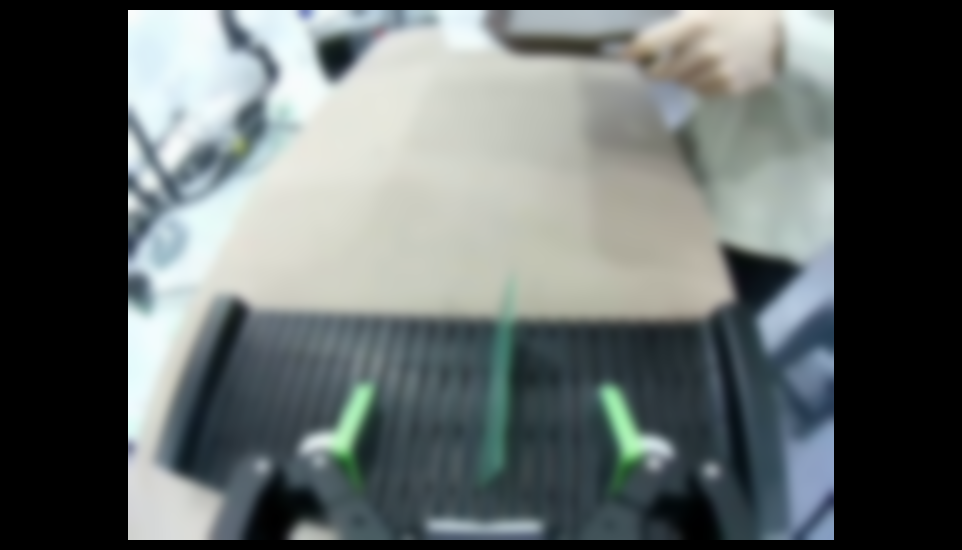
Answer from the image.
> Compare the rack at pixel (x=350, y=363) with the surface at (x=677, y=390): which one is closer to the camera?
Weighing the rack at pixel (x=350, y=363) against the surface at (x=677, y=390) for camera distance, the nearer is the surface at (x=677, y=390).
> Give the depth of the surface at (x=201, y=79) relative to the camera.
The z-distance from the camera to the surface at (x=201, y=79) is 2277 mm.
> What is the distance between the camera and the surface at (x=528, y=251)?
The range from the camera to the surface at (x=528, y=251) is 379 mm.
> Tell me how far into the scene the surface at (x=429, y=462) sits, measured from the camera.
The image puts the surface at (x=429, y=462) at a depth of 253 mm.
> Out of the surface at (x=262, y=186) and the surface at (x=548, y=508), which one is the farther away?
Of the pair the surface at (x=262, y=186) and the surface at (x=548, y=508), the one farther out is the surface at (x=262, y=186).
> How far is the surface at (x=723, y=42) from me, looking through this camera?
The camera sees the surface at (x=723, y=42) at a depth of 218 mm.
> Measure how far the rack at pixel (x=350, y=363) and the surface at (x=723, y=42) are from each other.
As the crow flies, the rack at pixel (x=350, y=363) to the surface at (x=723, y=42) is 389 mm.
